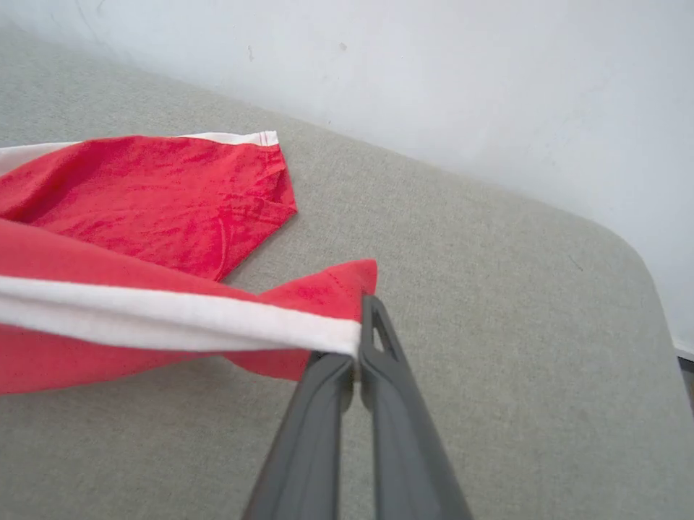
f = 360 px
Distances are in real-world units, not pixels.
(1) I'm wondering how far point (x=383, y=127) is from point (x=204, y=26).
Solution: 27.3 centimetres
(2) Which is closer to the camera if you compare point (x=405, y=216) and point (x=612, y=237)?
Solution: point (x=405, y=216)
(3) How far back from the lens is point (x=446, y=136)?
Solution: 50.8 centimetres
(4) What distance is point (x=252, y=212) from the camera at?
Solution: 30.2 centimetres
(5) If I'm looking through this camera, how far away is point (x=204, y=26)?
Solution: 50.1 centimetres
